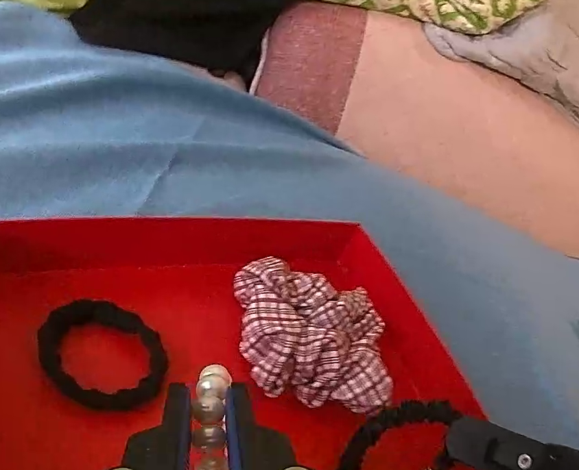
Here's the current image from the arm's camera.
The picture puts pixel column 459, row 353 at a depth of 0.28 m.
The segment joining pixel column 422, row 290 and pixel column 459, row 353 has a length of 0.06 m.
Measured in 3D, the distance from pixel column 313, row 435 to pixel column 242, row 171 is 0.22 m.
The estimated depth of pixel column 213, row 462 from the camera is 0.10 m.
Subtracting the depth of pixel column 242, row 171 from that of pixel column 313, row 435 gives -0.16 m.
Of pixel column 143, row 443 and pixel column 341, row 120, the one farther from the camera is pixel column 341, row 120.
